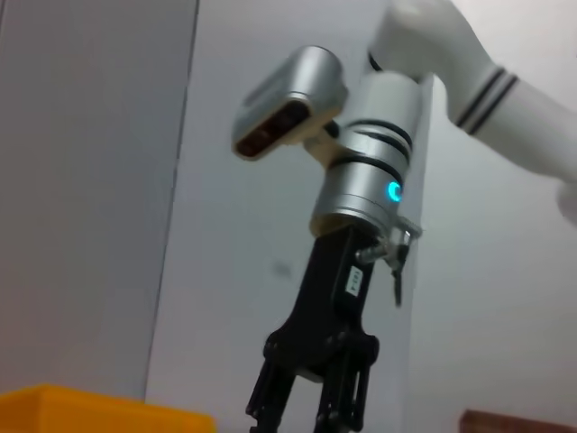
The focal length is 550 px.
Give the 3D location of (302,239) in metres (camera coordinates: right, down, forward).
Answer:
(0.032, 0.032, 0.869)

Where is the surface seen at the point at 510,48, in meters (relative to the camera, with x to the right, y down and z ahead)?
(0.990, -0.742, 2.407)

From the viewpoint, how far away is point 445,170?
2.50 meters

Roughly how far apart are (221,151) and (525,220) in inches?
74.38

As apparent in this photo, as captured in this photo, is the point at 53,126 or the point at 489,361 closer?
the point at 53,126

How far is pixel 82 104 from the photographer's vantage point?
2.242ft

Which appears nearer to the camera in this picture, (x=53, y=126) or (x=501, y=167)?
(x=53, y=126)

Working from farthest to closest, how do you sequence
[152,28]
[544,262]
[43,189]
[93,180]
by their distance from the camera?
[544,262] → [152,28] → [93,180] → [43,189]

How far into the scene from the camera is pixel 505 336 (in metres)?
2.43

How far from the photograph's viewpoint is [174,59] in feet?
2.99

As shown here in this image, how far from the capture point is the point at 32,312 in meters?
0.61

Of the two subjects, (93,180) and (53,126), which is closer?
(53,126)

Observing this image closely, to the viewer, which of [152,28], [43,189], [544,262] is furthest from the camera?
[544,262]

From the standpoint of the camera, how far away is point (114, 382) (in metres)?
0.79

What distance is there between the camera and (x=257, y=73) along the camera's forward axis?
93.1cm

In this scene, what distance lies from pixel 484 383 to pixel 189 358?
195.6cm

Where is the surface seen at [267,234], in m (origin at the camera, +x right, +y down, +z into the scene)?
(-0.024, 0.026, 0.883)

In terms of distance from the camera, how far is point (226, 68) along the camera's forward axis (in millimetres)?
947

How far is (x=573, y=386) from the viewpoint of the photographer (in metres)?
2.38

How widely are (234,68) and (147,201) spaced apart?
11.00 inches

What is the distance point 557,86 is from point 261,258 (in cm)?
203.0

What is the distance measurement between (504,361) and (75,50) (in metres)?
2.31

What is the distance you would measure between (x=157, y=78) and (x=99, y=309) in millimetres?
367
